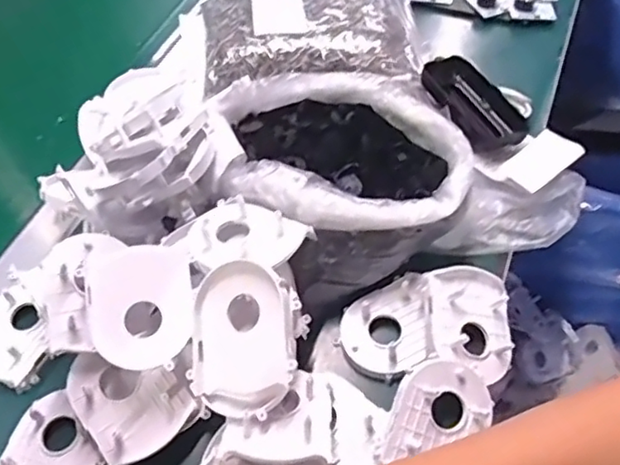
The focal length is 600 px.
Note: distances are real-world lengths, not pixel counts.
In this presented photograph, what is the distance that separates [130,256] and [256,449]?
0.153 metres

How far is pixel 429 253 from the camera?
47.9 centimetres

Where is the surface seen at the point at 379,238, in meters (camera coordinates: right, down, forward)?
(0.049, 0.004, 0.426)

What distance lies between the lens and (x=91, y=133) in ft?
1.730

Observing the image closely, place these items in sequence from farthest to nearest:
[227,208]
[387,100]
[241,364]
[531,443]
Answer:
[387,100]
[227,208]
[241,364]
[531,443]

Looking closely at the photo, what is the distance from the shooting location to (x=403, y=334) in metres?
0.440

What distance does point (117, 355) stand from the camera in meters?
0.374

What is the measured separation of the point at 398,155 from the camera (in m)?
0.495

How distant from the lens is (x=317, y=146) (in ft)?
1.640

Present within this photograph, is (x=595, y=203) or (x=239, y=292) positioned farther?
(x=595, y=203)

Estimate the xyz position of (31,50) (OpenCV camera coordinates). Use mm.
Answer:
(-421, -274, 912)

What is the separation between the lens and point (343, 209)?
417mm

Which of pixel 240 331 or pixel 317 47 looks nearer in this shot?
pixel 240 331

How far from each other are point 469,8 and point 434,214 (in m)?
0.336

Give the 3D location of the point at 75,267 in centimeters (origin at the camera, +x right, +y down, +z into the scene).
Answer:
(-15.6, 2.3, 40.2)

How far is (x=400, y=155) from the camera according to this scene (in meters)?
0.495

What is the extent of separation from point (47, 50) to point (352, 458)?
801mm

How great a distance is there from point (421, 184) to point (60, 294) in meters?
0.273

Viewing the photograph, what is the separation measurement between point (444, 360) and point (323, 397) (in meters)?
0.086

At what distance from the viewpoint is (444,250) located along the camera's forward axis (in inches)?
18.71

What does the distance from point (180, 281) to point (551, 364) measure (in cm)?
63.6

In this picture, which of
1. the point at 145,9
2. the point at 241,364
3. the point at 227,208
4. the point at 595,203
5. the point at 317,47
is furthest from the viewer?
the point at 145,9

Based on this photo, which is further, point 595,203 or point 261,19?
point 595,203
